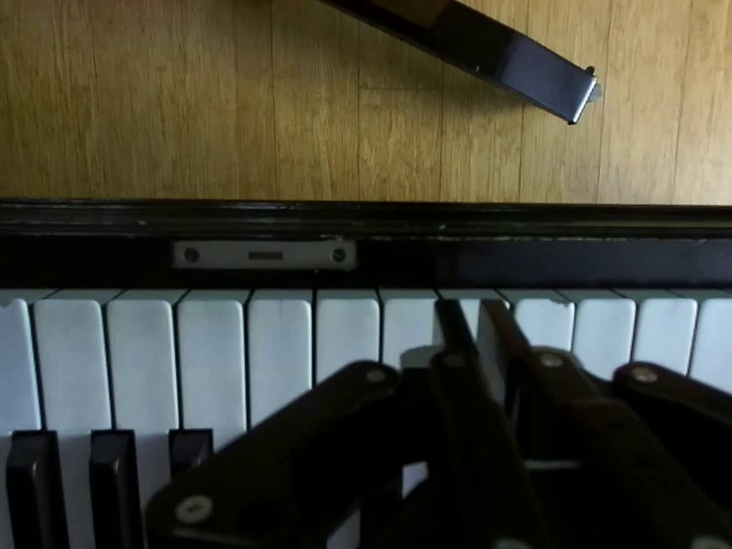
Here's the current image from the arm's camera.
Question: The point at 579,218 vs the point at 334,334, which is nearer the lens?
Answer: The point at 334,334.

Question: Camera-wise, the metal plate near 264,254 or the point at 17,81, which is closer?
Answer: The metal plate near 264,254.

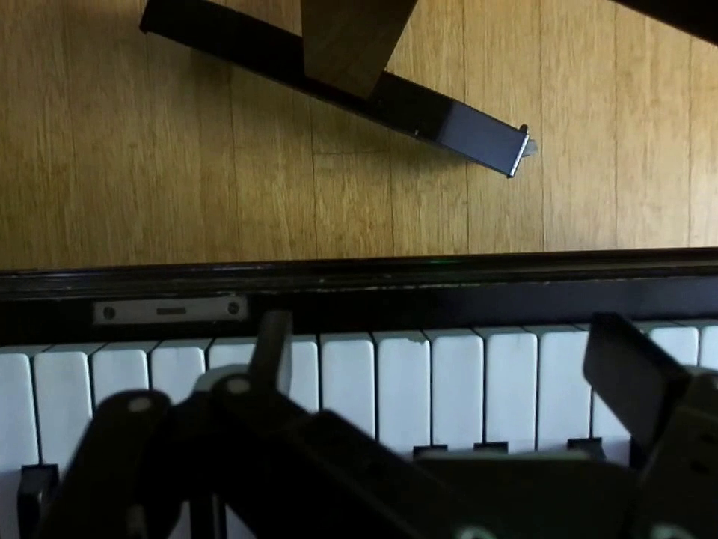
Question: The small metal plate near 170,310 vs the point at 516,62, which is nearer the lens?
Answer: The small metal plate near 170,310.

Question: Camera-wise, the point at 413,376 or the point at 364,192, which is closer?
Answer: The point at 413,376.

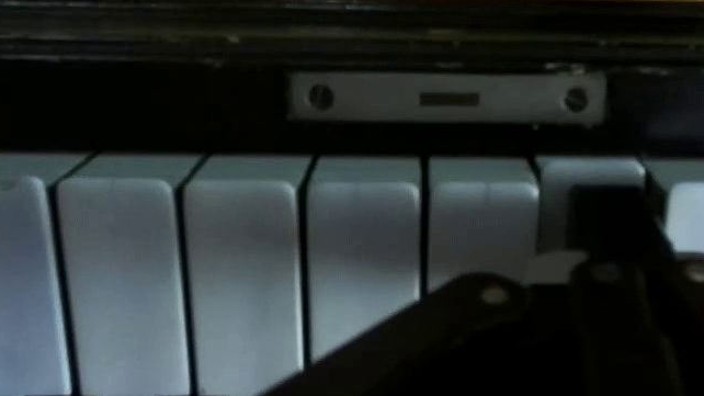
Question: Camera-wise, the point at 445,1 or the metal plate near 450,83, which is closer?
Answer: The metal plate near 450,83.

